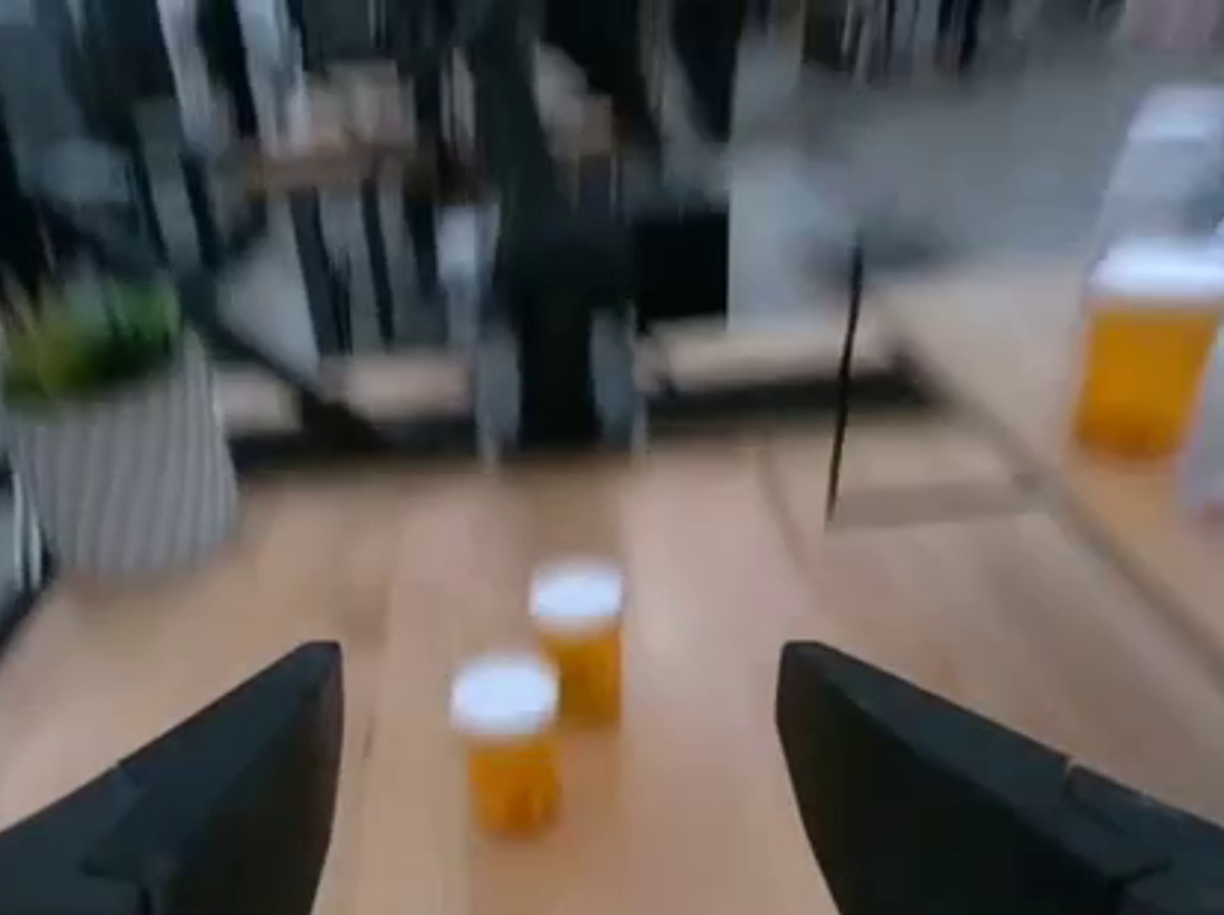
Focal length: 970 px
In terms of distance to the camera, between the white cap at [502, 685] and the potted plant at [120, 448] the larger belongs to the potted plant.
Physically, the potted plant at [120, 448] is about 7.1 inches in length.
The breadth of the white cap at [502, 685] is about 1.7 inches.
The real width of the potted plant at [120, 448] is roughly 4.9 inches.
